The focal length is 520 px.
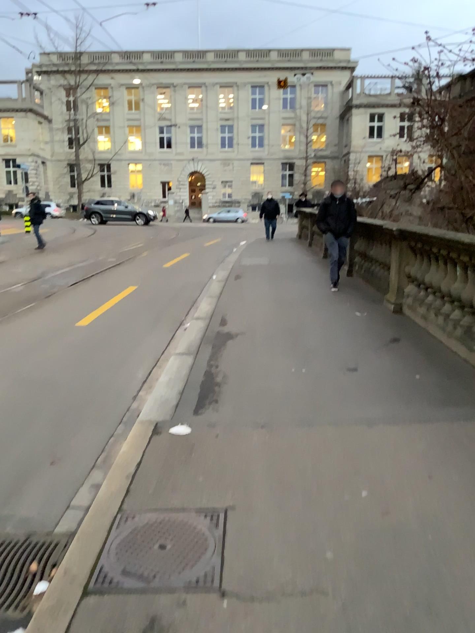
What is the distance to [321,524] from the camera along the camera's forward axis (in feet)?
7.89

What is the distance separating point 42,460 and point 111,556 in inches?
49.7

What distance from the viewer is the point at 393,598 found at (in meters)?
1.95

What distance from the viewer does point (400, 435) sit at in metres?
3.29

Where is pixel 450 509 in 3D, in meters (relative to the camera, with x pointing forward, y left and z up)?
(2.50, -1.02, -0.95)

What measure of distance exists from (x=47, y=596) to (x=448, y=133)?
4.25 m

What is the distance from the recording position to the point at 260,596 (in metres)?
1.98

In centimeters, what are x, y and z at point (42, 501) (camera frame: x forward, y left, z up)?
(282, 105, -104)

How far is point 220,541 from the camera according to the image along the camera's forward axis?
2.29 meters

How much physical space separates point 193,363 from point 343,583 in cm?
291

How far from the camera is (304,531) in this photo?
2.35 metres

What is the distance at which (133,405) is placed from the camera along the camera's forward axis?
4.09m

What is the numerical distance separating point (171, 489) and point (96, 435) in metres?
1.07

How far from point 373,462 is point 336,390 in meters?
1.11

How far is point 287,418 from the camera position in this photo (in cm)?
361

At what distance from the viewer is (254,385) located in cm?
421

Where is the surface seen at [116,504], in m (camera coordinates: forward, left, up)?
(2.58, 0.59, -0.96)
